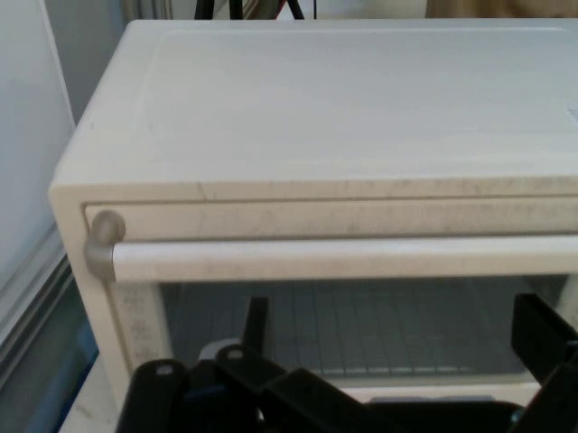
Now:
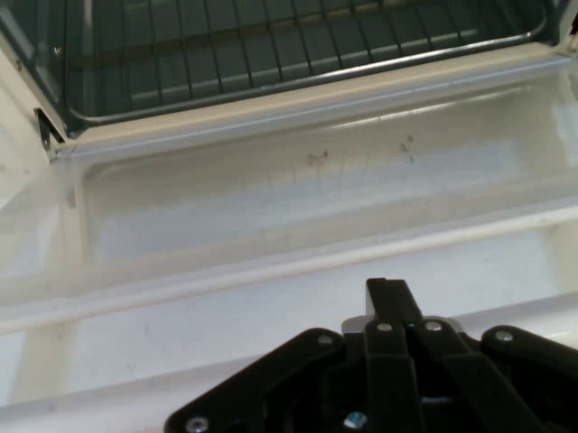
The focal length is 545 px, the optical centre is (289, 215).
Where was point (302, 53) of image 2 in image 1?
[340, 360]
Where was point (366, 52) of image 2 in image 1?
[389, 369]
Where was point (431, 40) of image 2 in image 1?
[439, 368]
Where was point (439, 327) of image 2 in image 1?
on the gripper
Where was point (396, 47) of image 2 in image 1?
[413, 369]
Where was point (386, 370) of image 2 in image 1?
on the gripper
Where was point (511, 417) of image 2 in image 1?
on the gripper
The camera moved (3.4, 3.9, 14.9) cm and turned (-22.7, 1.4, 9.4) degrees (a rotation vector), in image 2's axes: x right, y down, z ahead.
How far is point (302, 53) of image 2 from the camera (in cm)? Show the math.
In image 1: (340, 360)
Lens distortion: small
Corrected for the turn = (340, 360) rotated by (22.7, -1.4, -9.4) degrees = (330, 132)
Shift in y = 132 - 53 = 79 px
Pixels from centre = 132 - 215 = -83 px
Depth = (focal length × move down - pixels from centre × move ahead) / shift = (545 × 3.9 - (-83) × 14.9) / 79 = (2125.5 - (-1236.7)) / 79 = 3362.2 / 79 = 42.6 cm
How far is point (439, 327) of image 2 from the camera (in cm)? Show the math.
In image 1: it moves with the camera, so can't triangulate
Depth by eye ≈ 14.0 cm
